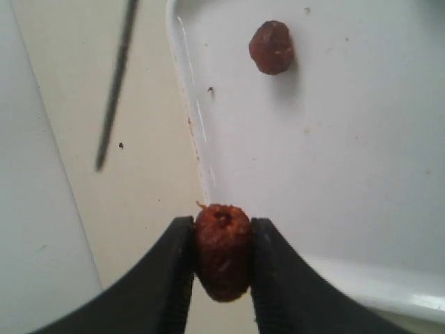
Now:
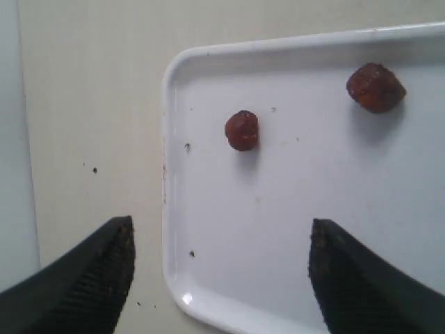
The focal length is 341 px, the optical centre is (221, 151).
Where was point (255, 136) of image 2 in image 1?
[290, 49]
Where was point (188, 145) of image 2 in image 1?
[211, 89]
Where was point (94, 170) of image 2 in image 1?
[121, 145]
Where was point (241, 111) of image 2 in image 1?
[266, 23]
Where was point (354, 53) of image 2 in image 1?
out of view
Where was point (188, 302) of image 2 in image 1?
hidden
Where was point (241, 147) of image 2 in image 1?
[275, 67]
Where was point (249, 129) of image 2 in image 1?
[280, 42]
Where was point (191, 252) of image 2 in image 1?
hidden
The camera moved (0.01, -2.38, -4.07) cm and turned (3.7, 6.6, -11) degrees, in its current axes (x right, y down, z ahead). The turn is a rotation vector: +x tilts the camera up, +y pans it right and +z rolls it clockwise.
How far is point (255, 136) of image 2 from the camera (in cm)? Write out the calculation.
Match in image 1: (290, 49)
Lens distortion: small
Corrected for the turn = (290, 49) rotated by (-3.7, -6.6, 11) degrees = (265, 85)
Parallax in y = 85 - 136 = -51 px
Pixels from centre = 85 - 151 = -66 px
Depth = (focal length · move down - pixels from centre · move ahead) / parallax = (341 · (-2.38) - (-66) · (-4.07)) / (-51) = (-811.58 - 268.62) / (-51) = -1080.2 / (-51) = 21.2 cm
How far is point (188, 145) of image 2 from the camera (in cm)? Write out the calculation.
Match in image 1: (211, 89)
Lens distortion: small
Corrected for the turn = (211, 89) rotated by (-3.7, -6.6, 11) degrees = (182, 106)
Parallax in y = 106 - 145 = -39 px
Pixels from centre = 106 - 151 = -45 px
Depth = (focal length · move down - pixels from centre · move ahead) / parallax = (341 · (-2.38) - (-45) · (-4.07)) / (-39) = (-811.58 - 183.15) / (-39) = -994.73 / (-39) = 25.5 cm
